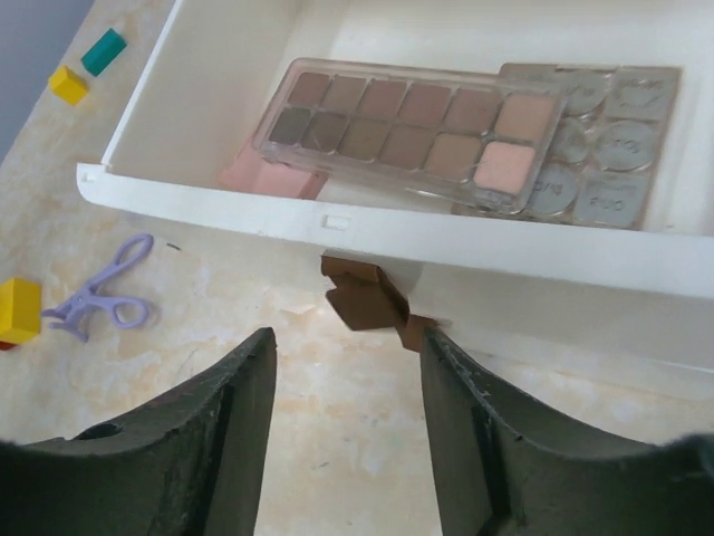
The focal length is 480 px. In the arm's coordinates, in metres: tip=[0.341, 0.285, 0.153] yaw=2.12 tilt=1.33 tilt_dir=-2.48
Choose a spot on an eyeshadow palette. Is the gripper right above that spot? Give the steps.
Eyeshadow palette: pixel (438, 133)
Spot straight below the gripper: (451, 405)
Offset right in the picture ≈ 0.029 m (as if seen from straight overhead; perspective puts the point's pixel left of the landing spot)
Offset up in the picture ≈ 0.086 m
Picture right, in the arm's axes = (cos(yaw), sin(yaw)) = (cos(2.12), sin(2.12)) = (-0.522, 0.853)
Picture up, in the arm's axes = (-sin(yaw), cos(yaw)) = (-0.853, -0.522)
Move = offset right · picture right + offset up · picture up = 0.029 · (-0.522, 0.853) + 0.086 · (-0.853, -0.522) = (-0.088, -0.020) m
Goal = tip + move = (0.341, 0.285) + (-0.088, -0.020) = (0.253, 0.265) m
Length of the move = √((-0.088)² + (-0.020)²) = 0.090 m
Lined up (within 0.02 m)? 0.090 ≥ 0.02, so no
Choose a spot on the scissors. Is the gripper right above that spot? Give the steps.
Scissors: pixel (84, 302)
Spot straight below the gripper: (451, 405)
Offset right in the picture ≈ -0.281 m
Offset up in the picture ≈ 0.095 m
Picture right, in the arm's axes = (cos(yaw), sin(yaw)) = (cos(2.12), sin(2.12)) = (-0.522, 0.853)
Picture up, in the arm's axes = (-sin(yaw), cos(yaw)) = (-0.853, -0.522)
Move = offset right · picture right + offset up · picture up = -0.281 · (-0.522, 0.853) + 0.095 · (-0.853, -0.522) = (0.066, -0.289) m
Goal = tip + move = (0.341, 0.285) + (0.066, -0.289) = (0.407, -0.004) m
Length of the move = √(0.066² + (-0.289)²) = 0.296 m
Lined up (within 0.02 m)? 0.296 ≥ 0.02, so no
